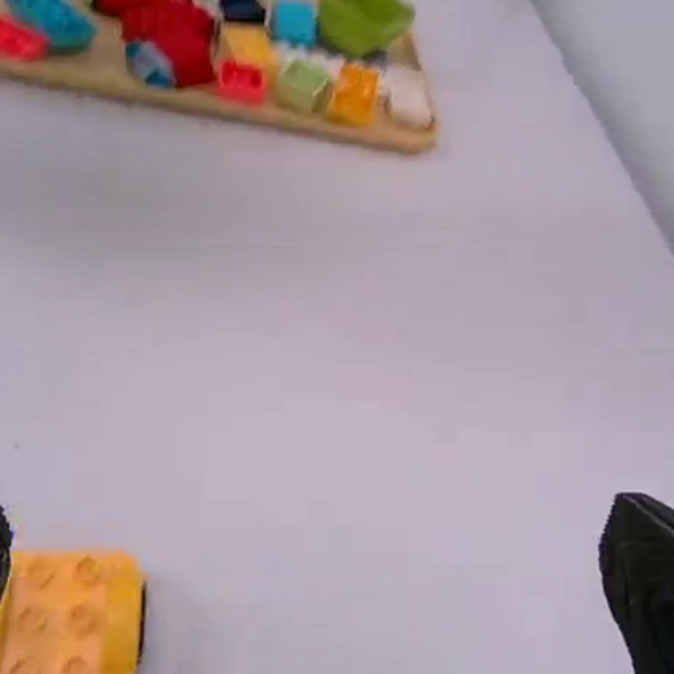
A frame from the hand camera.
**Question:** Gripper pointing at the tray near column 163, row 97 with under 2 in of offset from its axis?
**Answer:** No.

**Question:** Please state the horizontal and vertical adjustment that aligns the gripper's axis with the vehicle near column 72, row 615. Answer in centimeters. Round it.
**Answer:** 8 left, then 11 down

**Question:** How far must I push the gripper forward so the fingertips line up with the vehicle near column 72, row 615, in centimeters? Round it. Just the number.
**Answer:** 7

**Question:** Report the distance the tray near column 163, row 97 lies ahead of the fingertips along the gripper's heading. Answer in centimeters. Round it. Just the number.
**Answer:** 37

